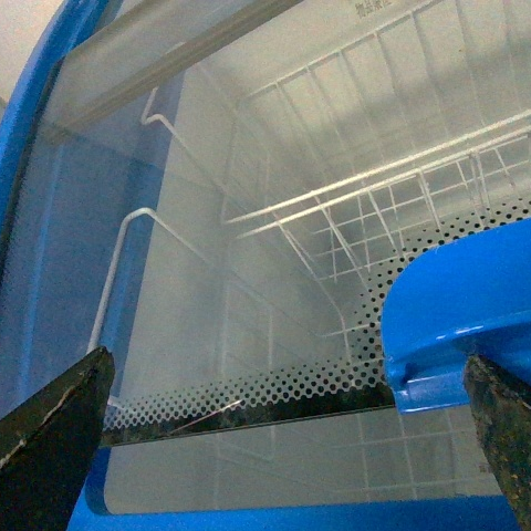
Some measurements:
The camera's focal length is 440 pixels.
in-hand camera vertical offset from the gripper's centerline to the handle @ (492, 311) - up: 0.6 in
the handle @ (492, 311) left-right offset from the jaws - right: 1.7 in
